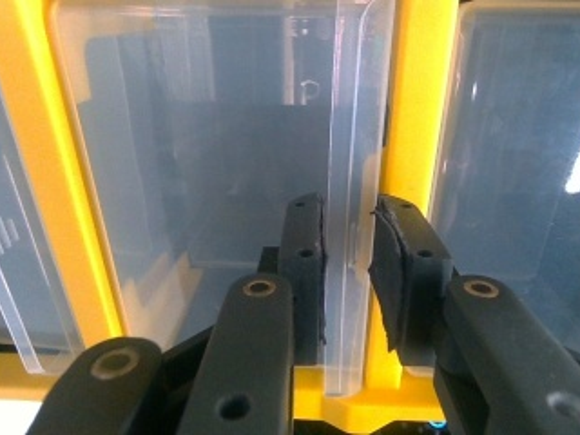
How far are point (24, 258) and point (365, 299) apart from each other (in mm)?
96

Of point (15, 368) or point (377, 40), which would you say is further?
point (15, 368)

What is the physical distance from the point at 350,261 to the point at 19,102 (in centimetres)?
8.9

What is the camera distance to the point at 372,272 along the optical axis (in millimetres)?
90

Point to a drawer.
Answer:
(205, 182)

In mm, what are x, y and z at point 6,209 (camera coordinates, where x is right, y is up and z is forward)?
(-75, 2, 109)

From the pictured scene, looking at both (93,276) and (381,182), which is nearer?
(381,182)

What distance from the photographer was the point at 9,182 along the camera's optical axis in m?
0.107

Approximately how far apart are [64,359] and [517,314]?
0.121m

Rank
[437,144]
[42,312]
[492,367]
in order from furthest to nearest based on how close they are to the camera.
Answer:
[42,312] → [437,144] → [492,367]

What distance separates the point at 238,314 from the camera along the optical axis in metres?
0.066

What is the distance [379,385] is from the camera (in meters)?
0.125

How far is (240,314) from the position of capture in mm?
66

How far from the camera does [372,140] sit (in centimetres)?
8.4

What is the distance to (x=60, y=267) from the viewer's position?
0.121 metres

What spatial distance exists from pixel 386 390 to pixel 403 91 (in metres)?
0.092

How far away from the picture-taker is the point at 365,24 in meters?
0.073

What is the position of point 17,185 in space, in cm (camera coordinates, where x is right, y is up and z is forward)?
(-7.1, 0.8, 10.8)
